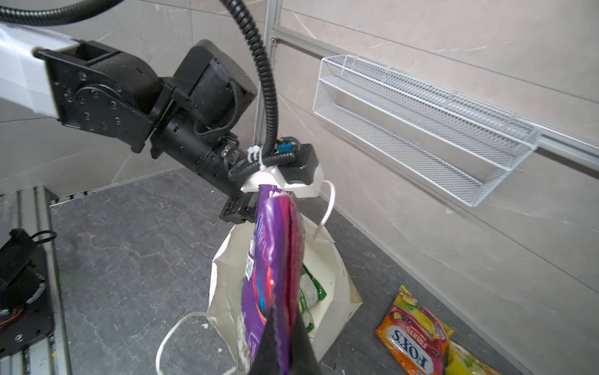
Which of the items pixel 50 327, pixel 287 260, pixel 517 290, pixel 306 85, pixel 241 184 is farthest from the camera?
pixel 306 85

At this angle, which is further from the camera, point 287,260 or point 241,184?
point 241,184

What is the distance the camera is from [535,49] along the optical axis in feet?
1.174

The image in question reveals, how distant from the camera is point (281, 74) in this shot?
81.4 centimetres

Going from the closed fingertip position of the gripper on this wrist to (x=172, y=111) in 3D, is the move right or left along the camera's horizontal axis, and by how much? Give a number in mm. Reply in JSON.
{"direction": "left", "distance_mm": 119}

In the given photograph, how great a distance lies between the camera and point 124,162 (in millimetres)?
675

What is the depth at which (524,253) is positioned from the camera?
442 millimetres

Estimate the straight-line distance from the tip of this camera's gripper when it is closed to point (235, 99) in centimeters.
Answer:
17.3

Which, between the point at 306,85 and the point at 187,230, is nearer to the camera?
the point at 187,230

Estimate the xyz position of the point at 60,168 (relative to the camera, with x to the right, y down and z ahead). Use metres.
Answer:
(-0.628, -0.049, 0.574)

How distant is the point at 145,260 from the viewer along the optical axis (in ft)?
1.591

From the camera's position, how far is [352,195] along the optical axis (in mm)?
716

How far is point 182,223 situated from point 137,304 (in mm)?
200

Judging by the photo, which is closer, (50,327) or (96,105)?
(96,105)

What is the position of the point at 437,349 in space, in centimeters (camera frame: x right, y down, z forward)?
(32.2, 32.5, 45.2)

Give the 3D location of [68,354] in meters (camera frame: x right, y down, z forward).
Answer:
(-0.367, 0.259, 0.348)

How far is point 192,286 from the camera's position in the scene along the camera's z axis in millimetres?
466

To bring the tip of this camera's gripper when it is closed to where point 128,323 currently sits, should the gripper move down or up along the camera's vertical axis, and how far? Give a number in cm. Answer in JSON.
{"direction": "down", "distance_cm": 18.8}

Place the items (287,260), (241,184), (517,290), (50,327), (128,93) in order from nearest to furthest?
(287,260)
(128,93)
(241,184)
(50,327)
(517,290)

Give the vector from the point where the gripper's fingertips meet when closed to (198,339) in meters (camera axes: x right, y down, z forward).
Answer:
(-0.172, 0.218, 0.304)

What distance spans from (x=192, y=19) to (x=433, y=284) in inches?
39.10

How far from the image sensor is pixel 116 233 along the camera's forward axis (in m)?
0.516

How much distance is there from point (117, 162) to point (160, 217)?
0.260m

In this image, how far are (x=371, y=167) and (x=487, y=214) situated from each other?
0.284 m

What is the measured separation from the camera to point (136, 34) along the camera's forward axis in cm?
54.6

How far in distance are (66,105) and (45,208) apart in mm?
544

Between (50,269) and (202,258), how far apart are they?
0.291m
